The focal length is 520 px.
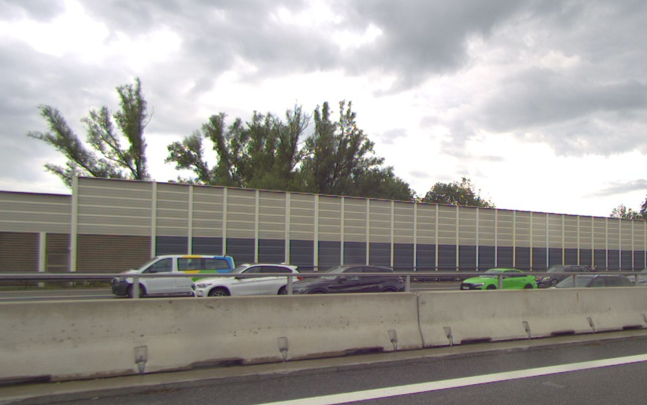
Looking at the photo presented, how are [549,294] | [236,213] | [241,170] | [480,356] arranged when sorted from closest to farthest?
1. [480,356]
2. [549,294]
3. [236,213]
4. [241,170]

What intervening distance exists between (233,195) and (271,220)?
2852mm

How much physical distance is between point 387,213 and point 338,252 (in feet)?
15.8

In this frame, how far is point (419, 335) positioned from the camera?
24.9ft

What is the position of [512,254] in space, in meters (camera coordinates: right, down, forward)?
(16.06, 4.17, 42.22)

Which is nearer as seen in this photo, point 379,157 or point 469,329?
point 469,329

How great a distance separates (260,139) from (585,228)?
120ft

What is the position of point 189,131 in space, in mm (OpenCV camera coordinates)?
(-15267, -7808, 63970)

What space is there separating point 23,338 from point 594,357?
6983mm

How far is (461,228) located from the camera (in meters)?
40.4

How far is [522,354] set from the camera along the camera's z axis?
7007 millimetres

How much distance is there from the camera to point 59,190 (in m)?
30.3

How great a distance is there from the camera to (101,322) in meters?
6.13

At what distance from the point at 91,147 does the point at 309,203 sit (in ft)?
72.3

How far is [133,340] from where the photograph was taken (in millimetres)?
6175

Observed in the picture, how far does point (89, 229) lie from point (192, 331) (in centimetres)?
2648

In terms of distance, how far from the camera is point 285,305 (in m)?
6.97

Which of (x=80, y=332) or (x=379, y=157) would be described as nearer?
(x=80, y=332)

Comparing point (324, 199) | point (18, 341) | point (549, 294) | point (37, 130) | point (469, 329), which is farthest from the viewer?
point (37, 130)

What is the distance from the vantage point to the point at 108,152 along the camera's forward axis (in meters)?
47.3

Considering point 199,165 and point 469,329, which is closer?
point 469,329

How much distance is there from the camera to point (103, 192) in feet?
102

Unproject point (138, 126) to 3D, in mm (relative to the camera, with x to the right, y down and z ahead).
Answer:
(-15965, -6273, 48982)
